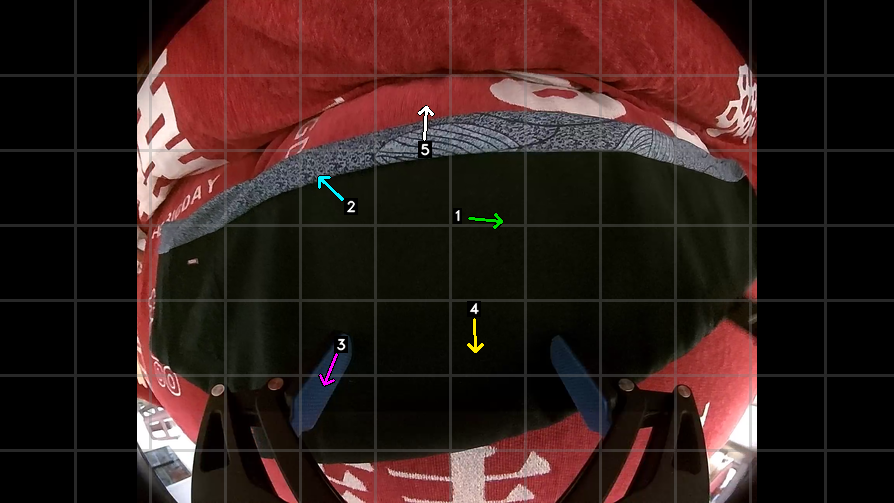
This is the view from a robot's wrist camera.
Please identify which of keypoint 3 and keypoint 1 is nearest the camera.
The nearer one is keypoint 3.
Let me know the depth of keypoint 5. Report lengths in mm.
Looks like 176 millimetres.
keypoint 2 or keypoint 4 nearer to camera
Keypoint 4.
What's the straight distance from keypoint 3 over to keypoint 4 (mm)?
~74 millimetres
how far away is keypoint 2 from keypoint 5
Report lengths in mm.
I'd say 110 millimetres.
